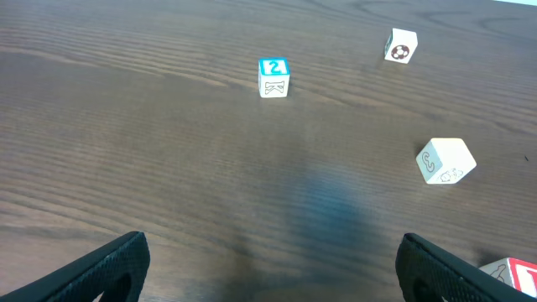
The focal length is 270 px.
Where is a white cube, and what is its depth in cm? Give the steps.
Position in the image: (445, 159)
Edges: (432, 139), (456, 181)
Span in pixels = sqrt((456 - 432)^2 + (181 - 139)^2) = 48 px
Actual span ≈ 4.4 cm
Depth = focal length * actual span / span in pixels = 270 * 4.4 / 48 = 24.8 cm
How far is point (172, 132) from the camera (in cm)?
26.6
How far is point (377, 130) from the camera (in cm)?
28.3
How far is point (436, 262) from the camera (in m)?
0.074
